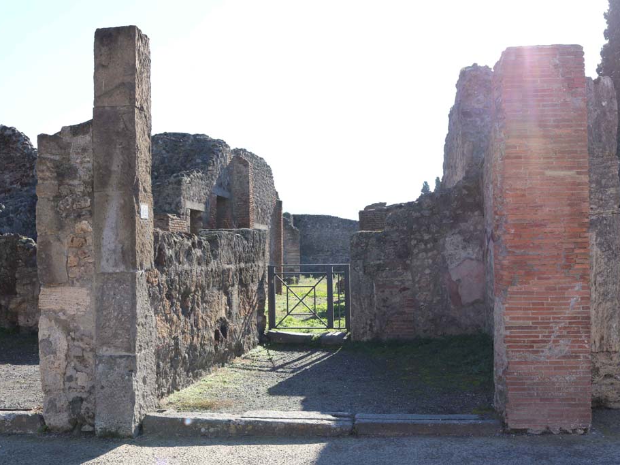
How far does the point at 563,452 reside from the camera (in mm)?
4184

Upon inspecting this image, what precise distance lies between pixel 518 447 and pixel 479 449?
0.30 m

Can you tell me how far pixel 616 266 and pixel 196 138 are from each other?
11.6 metres

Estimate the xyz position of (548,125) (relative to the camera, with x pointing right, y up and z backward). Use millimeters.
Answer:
(1851, 828, -4605)

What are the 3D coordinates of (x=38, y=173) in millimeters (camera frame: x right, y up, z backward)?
(-2233, 481, -4962)

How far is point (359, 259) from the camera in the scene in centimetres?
848

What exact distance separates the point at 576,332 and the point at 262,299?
5204mm

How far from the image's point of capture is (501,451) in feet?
13.9

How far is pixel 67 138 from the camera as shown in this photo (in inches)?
196

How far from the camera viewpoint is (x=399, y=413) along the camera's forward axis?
503 centimetres

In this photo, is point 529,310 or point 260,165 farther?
point 260,165

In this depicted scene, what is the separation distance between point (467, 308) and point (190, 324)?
3.70 m

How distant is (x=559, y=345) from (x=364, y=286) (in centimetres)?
405

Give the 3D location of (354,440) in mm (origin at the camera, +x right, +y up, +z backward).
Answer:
(342, -1582, -4538)

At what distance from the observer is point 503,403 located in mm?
4665

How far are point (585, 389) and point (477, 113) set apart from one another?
18.7ft

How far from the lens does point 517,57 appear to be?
15.1 feet

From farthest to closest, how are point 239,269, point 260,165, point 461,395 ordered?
point 260,165, point 239,269, point 461,395

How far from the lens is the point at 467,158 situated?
360 inches

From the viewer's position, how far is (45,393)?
16.4 feet

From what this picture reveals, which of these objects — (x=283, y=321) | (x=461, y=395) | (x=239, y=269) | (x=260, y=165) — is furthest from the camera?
(x=260, y=165)

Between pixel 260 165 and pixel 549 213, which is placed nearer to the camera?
pixel 549 213

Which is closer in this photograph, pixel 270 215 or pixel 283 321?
pixel 283 321
